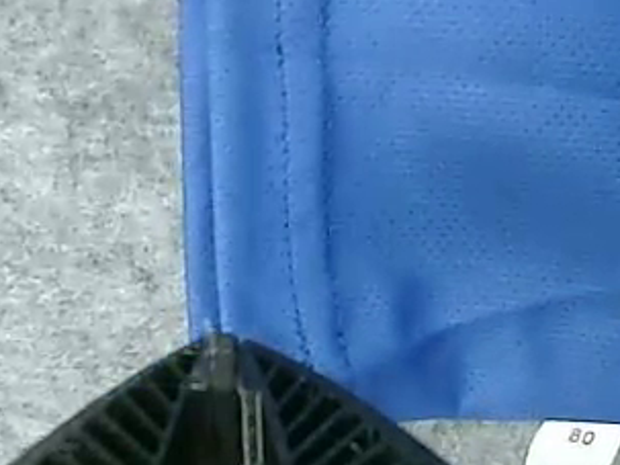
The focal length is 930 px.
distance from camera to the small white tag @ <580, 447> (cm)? ~16.8 centimeters
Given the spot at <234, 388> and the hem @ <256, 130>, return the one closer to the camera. the spot at <234, 388>
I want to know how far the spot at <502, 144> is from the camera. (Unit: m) ~0.146 meters
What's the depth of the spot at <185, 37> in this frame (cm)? ~14.4 centimeters
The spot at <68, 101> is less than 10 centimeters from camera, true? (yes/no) no
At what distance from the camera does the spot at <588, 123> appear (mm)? ~149 millimeters
